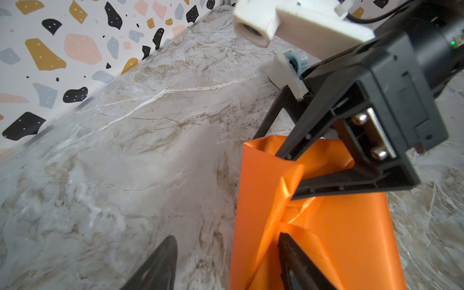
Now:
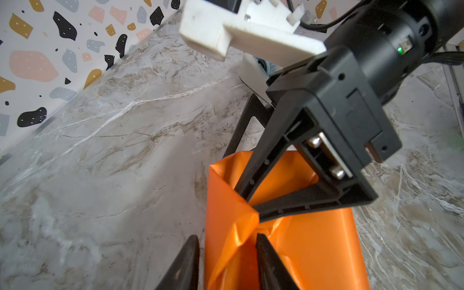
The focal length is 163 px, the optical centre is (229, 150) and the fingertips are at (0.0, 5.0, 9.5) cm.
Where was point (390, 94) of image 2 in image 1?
[436, 91]
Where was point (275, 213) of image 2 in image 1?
[307, 192]
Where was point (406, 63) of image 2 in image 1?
[457, 59]
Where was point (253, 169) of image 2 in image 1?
[293, 143]
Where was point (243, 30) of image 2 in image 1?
[294, 15]
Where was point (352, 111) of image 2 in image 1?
[404, 89]
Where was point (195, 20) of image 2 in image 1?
[249, 2]
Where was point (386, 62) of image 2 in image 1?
[438, 54]
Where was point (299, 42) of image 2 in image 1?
[348, 28]
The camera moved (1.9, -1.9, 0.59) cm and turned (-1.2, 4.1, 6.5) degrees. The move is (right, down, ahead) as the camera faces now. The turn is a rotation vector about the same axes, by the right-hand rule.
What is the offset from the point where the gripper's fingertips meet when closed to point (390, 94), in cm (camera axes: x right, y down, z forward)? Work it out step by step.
In image 1: (436, 91)
Lens distortion: small
With the camera's turn undone = (436, 91) rotated by (1.2, -4.1, -6.5) degrees = (402, 71)
Disparity in y = 71 − 94 = -23 px
Pixels from centre = 71 − 150 = -79 px
Depth = (focal length × move down − pixels from centre × move ahead) / disparity = (163 × (-1.9) − (-79) × 0.59) / (-23) = (-309.7 − (-46.61)) / (-23) = -263.09 / (-23) = 11.4 cm
Right of the camera ≈ 11.3 cm
Down from the camera ≈ -3.7 cm
From the fingertips = (right, down, depth) − fingertips = (11.3, -3.7, 11.4) − (0.0, 5.0, 9.5) = (11.3, -8.7, 1.9) cm
Would the fingertips close on that exact spot? no
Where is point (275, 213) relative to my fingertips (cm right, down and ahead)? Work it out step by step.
In image 1: (307, 192)
Lens distortion: small
With the camera's turn undone = (307, 192) rotated by (1.2, -4.1, -6.5) degrees = (297, 179)
Disparity in y = 179 − 213 = -34 px
Pixels from centre = 179 − 150 = 29 px
Depth = (focal length × move down − pixels from centre × move ahead) / disparity = (163 × (-1.9) − 29 × 0.59) / (-34) = (-309.7 − 17.11) / (-34) = -326.81 / (-34) = 9.6 cm
Right of the camera ≈ 2.7 cm
Down from the camera ≈ 3.5 cm
From the fingertips = (right, down, depth) − fingertips = (2.7, 3.5, 9.6) − (0.0, 5.0, 9.5) = (2.7, -1.5, 0.1) cm
Would the fingertips close on that exact spot? maybe
